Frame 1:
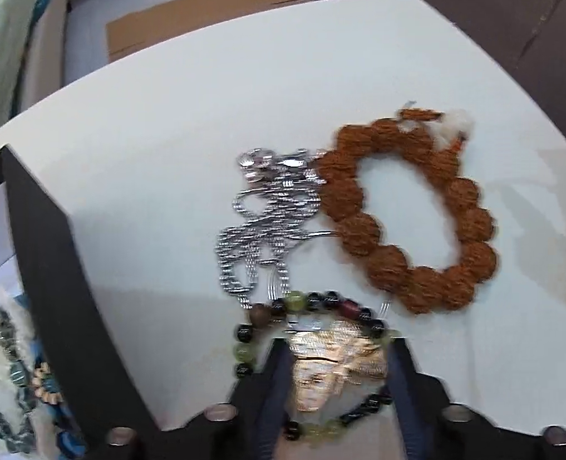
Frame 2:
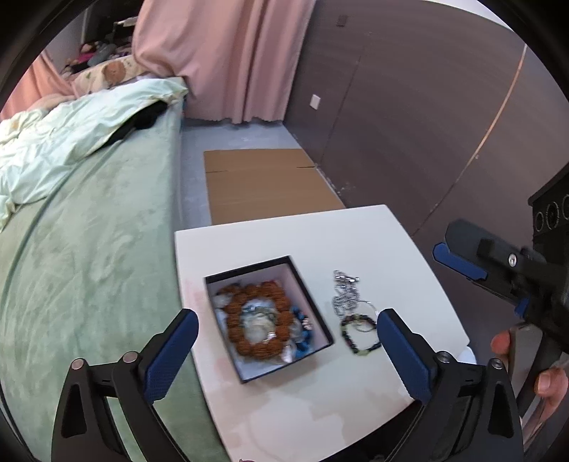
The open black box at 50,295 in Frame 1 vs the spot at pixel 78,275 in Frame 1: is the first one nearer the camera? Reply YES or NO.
YES
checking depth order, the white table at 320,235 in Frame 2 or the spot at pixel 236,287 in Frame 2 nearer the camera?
the spot at pixel 236,287 in Frame 2
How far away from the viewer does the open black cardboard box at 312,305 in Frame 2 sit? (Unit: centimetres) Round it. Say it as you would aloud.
twenty-three centimetres
